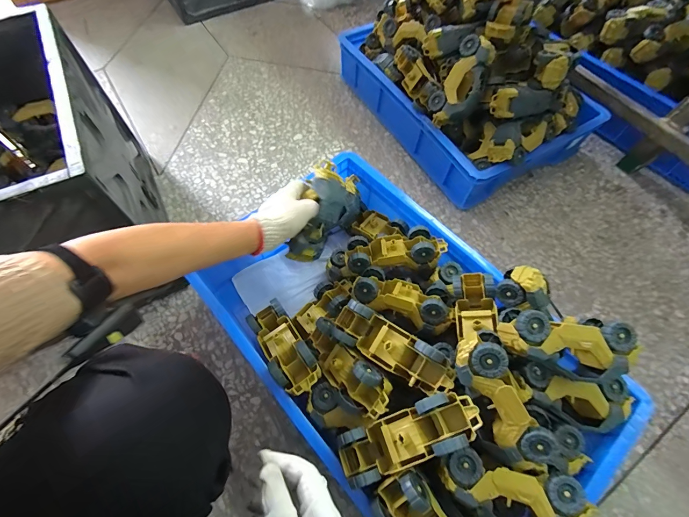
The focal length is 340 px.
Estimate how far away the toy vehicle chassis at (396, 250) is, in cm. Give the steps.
Opposite edges: (345, 253), (446, 250)
Physical size ≈ 17.6 cm
Size in the image = sqrt((446 - 345)^2 + (253 - 250)^2) = 101 px
Distance = focal length * physical size / size in the image = 340 * 17.6 / 101 = 59.2 cm
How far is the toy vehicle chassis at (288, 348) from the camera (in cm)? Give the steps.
Opposite edges: (258, 312), (310, 391)
Physical size ≈ 14.3 cm
Size in the image = sqrt((310 - 258)^2 + (391 - 312)^2) = 95 px
Distance = focal length * physical size / size in the image = 340 * 14.3 / 95 = 51.2 cm
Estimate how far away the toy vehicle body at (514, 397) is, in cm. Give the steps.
Opposite edges: (474, 333), (541, 463)
Physical size ≈ 17.5 cm
Size in the image = sqrt((541 - 474)^2 + (463 - 333)^2) = 146 px
Distance = focal length * physical size / size in the image = 340 * 17.5 / 146 = 40.8 cm
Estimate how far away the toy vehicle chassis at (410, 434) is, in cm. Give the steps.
Opposite edges: (341, 464), (478, 407)
Physical size ≈ 17.8 cm
Size in the image = sqrt((478 - 341)^2 + (464 - 407)^2) = 148 px
Distance = focal length * physical size / size in the image = 340 * 17.8 / 148 = 40.9 cm
